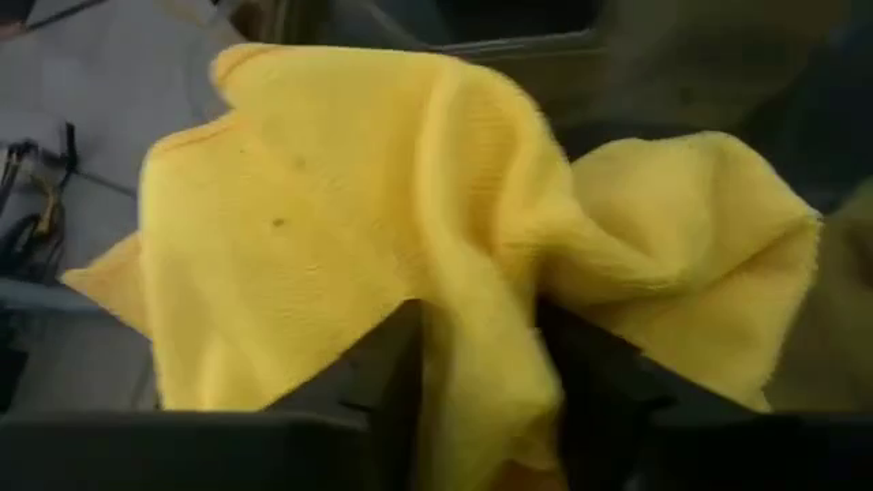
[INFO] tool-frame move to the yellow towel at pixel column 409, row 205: left: 0.017 m, up: 0.031 m and forward: 0.001 m
